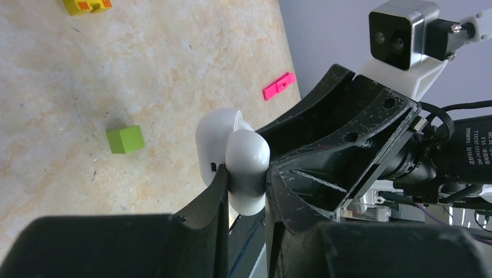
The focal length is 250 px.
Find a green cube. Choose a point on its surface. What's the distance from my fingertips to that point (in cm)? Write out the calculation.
Where the fingertips would meet: at (250, 171), depth ≈ 14.9 cm
Green cube: at (125, 138), depth ≈ 26.0 cm
Forward = object depth - fingertip depth = 26.0 - 14.9 = 11.1 cm
Right of the fingertips ≈ -13.0 cm
Down from the fingertips ≈ -2.0 cm
Straight-line distance = √(forward² + right² + down²) = √(11.1² + (-13.0)² + (-2.0)²) = 17.2 cm
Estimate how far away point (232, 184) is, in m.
0.134
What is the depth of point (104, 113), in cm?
26.6
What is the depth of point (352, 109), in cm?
20.0
